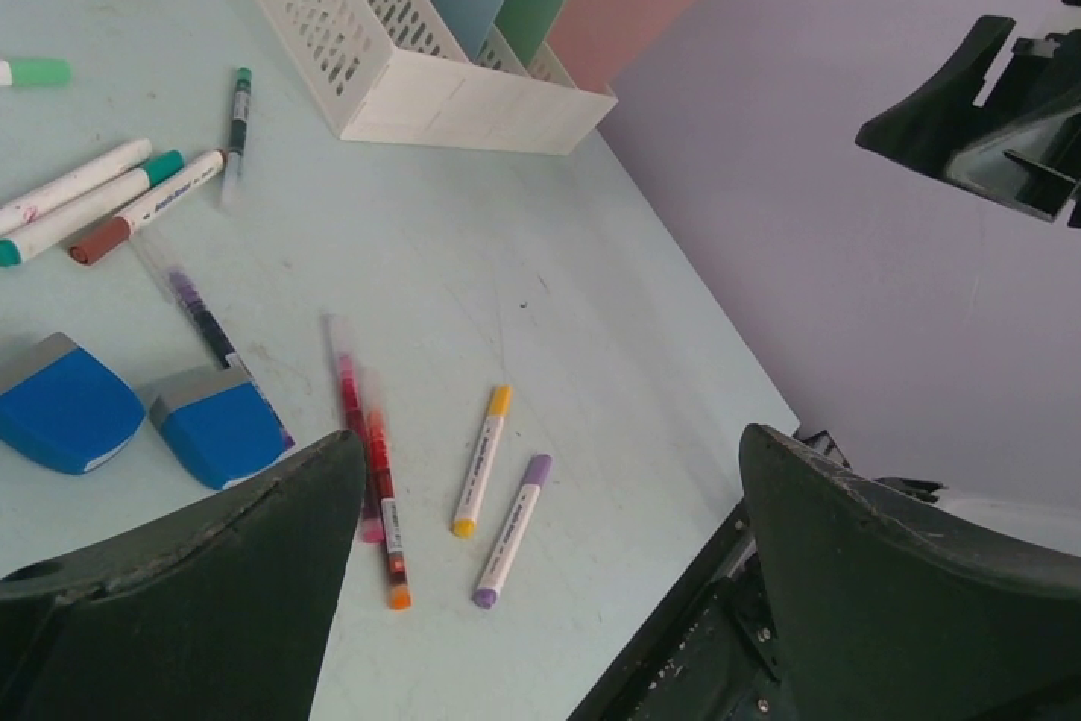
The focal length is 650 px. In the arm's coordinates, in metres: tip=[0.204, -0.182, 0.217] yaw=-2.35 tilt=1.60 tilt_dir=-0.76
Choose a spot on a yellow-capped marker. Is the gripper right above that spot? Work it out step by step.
Yellow-capped marker: at (492, 428)
Going straight down, the gripper lands at: (225, 663)
Offset right in the picture ≈ 0.120 m
Offset up in the picture ≈ 0.172 m
Picture right, in the arm's axes = (cos(yaw), sin(yaw)) = (cos(-2.35), sin(-2.35)) = (-0.703, -0.711)
Picture up, in the arm's axes = (-sin(yaw), cos(yaw)) = (0.711, -0.703)
Move = offset right · picture right + offset up · picture up = 0.120 · (-0.703, -0.711) + 0.172 · (0.711, -0.703) = (0.038, -0.206) m
New position = tip + move = (0.204, -0.182) + (0.038, -0.206) = (0.242, -0.388) m
Length of the move = √(0.038² + (-0.206)²) = 0.209 m
Lined up (within 0.02 m)? 0.209 ≥ 0.02, so no
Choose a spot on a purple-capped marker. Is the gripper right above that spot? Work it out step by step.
Purple-capped marker: at (541, 463)
Going straight down, the gripper lands at: (225, 663)
Offset right in the picture ≈ 0.164 m
Offset up in the picture ≈ 0.162 m
Picture right, in the arm's axes = (cos(yaw), sin(yaw)) = (cos(-2.35), sin(-2.35)) = (-0.703, -0.711)
Picture up, in the arm's axes = (-sin(yaw), cos(yaw)) = (0.711, -0.703)
Move = offset right · picture right + offset up · picture up = 0.164 · (-0.703, -0.711) + 0.162 · (0.711, -0.703) = (0.000, -0.230) m
New position = tip + move = (0.204, -0.182) + (0.000, -0.230) = (0.204, -0.412) m
Length of the move = √(0.000² + (-0.230)²) = 0.230 m
Lined up (within 0.02 m)? 0.230 ≥ 0.02, so no
